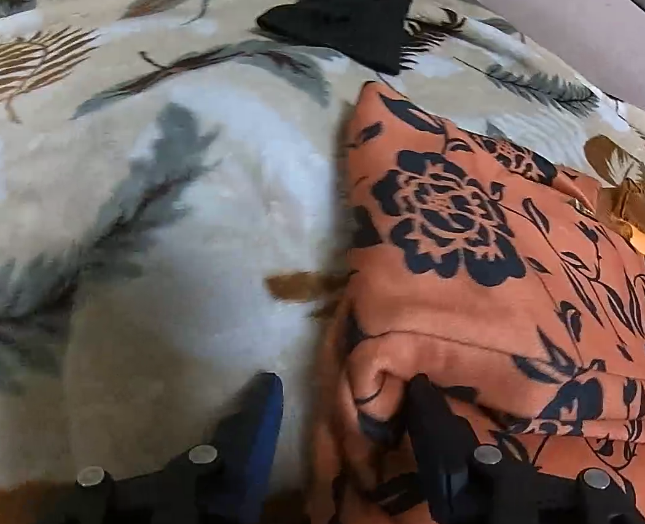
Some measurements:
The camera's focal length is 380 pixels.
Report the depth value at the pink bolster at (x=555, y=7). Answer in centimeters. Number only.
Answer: 35.0
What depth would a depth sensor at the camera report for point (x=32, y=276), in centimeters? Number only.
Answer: 11.5
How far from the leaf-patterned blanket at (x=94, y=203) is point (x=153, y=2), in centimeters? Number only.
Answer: 26.4
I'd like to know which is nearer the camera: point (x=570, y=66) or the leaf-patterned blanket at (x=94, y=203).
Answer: leaf-patterned blanket at (x=94, y=203)
